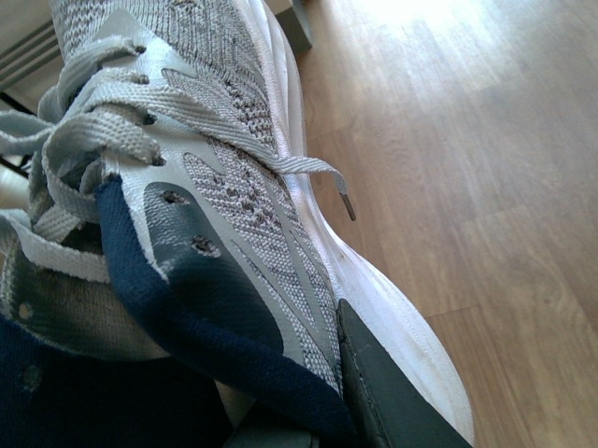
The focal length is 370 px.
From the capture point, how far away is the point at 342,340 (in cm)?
7.9

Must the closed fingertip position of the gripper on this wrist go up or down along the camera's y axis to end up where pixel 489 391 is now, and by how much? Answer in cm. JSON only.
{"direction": "down", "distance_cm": 18.6}

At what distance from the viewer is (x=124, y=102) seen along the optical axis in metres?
0.080

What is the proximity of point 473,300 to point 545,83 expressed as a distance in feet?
1.198

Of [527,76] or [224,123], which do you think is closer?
[224,123]

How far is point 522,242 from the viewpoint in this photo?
20.08 inches

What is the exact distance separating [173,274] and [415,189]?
0.591 meters

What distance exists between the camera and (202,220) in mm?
70

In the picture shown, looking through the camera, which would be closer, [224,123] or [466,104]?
[224,123]

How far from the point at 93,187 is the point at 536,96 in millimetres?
680

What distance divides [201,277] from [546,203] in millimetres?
582

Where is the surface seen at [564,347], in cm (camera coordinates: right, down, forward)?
(32.4, 14.6, 44.9)

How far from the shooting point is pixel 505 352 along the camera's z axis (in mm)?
478

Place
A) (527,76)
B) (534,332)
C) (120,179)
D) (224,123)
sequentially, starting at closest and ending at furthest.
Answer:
1. (120,179)
2. (224,123)
3. (534,332)
4. (527,76)

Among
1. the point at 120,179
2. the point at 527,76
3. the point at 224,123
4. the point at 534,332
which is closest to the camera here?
the point at 120,179

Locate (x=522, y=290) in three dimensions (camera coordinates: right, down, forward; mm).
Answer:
(296, 83, 489)

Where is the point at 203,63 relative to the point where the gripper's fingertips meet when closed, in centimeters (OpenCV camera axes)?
(-3.7, -7.2, 1.2)

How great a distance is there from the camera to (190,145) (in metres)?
0.084

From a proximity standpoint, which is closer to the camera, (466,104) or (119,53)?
(119,53)

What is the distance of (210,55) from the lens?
116 mm

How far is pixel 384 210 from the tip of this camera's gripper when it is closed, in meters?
0.535

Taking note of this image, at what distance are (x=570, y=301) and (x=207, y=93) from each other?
52.6 cm

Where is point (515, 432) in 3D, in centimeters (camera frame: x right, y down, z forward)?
(25.9, 24.5, 44.1)

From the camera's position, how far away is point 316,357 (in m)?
0.071

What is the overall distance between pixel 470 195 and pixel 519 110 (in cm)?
16.2

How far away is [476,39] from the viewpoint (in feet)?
2.147

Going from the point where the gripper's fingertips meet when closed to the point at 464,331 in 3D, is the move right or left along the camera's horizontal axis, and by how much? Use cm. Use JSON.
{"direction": "right", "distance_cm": 21.9}
